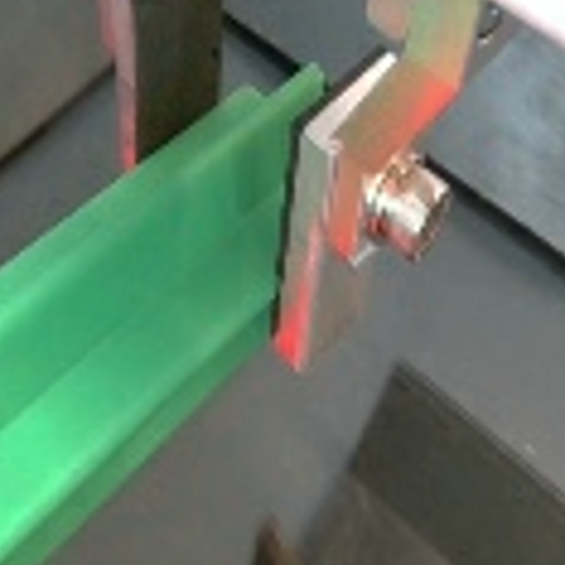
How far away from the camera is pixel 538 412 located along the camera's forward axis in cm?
35.2

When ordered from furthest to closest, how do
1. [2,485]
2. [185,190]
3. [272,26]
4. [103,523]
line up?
[272,26] > [103,523] > [185,190] > [2,485]

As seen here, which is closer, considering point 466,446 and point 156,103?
point 156,103

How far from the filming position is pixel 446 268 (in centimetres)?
38.9

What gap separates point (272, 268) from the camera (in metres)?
0.145

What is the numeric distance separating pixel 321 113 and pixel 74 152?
11.51 inches

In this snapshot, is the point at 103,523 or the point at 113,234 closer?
the point at 113,234

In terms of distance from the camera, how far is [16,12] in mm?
377

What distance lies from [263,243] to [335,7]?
305 millimetres

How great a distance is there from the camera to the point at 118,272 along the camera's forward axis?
130mm

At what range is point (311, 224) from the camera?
0.124 m

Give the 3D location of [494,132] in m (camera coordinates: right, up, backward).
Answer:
(0.105, 0.055, -0.404)

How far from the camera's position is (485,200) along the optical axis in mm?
417

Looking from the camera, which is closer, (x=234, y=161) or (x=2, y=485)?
(x=2, y=485)

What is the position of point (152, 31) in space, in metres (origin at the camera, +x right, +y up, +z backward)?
(-0.025, 0.035, -0.144)

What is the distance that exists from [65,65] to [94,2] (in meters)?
0.033

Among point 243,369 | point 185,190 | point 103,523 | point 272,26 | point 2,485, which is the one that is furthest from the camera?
point 272,26

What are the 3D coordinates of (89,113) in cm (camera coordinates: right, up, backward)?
(-10.4, 6.8, -40.6)

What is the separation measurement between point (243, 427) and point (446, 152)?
16.4cm

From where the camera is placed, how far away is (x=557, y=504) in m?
0.285

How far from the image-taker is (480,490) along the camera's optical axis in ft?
0.964

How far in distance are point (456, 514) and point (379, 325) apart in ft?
0.285

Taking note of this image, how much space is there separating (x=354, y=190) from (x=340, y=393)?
0.223 m
